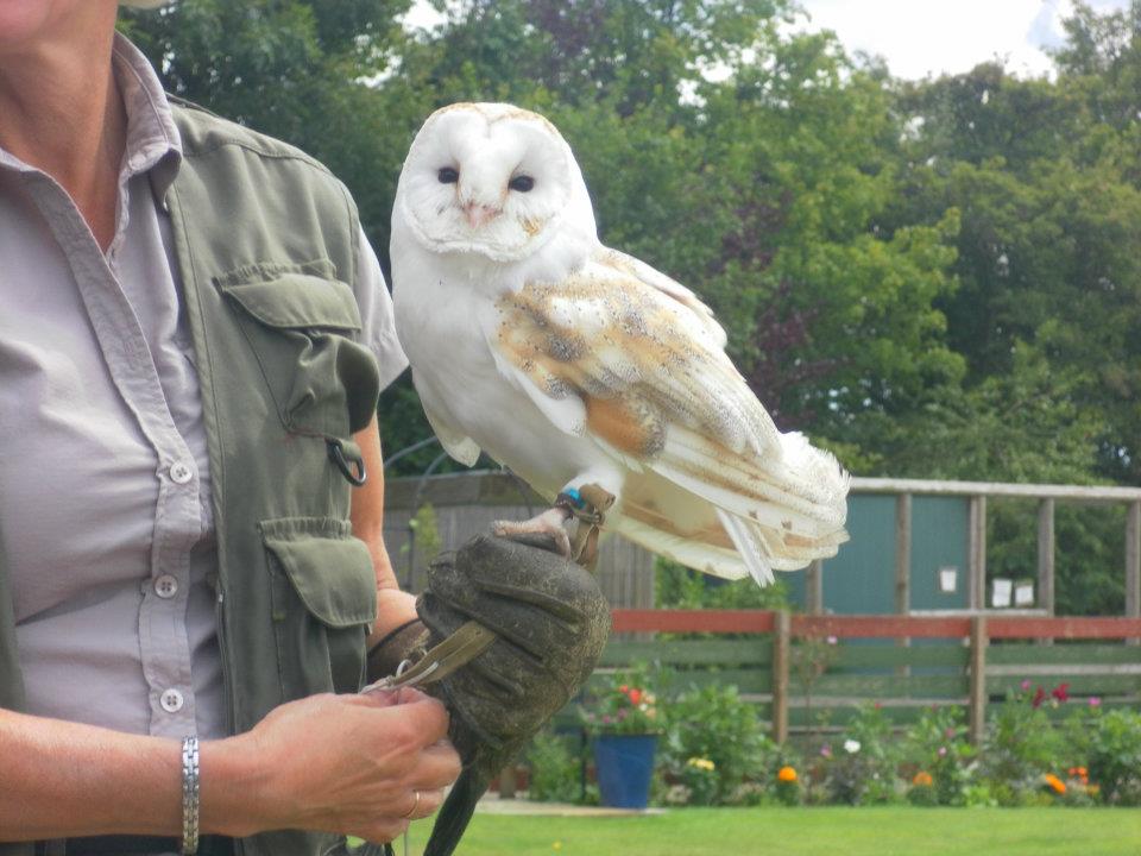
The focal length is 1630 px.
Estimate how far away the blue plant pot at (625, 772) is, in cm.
750.4
